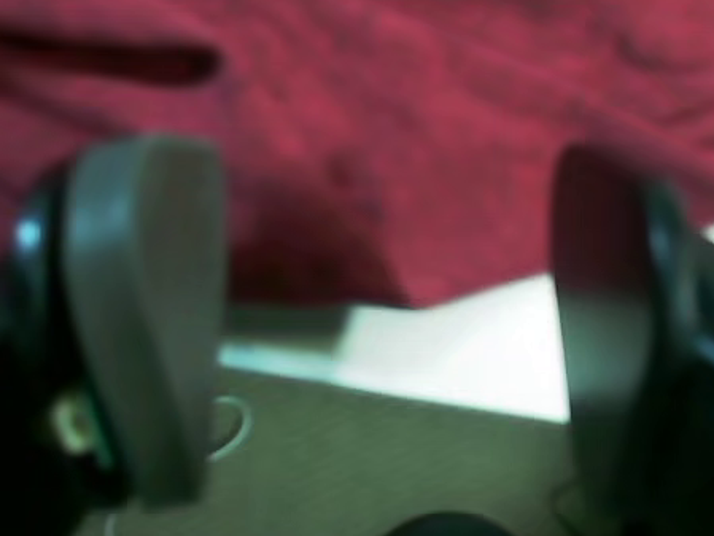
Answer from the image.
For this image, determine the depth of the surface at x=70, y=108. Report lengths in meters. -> About 0.143 m from the camera.
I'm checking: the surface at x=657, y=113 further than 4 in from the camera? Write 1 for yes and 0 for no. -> 1
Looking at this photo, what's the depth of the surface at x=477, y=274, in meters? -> 0.151 m from the camera.
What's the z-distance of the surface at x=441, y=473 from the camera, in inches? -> About 33.9 in from the camera.
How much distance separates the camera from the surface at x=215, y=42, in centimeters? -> It's about 14.3 cm away.
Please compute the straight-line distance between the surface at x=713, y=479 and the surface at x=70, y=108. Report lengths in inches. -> Close to 4.4 in.
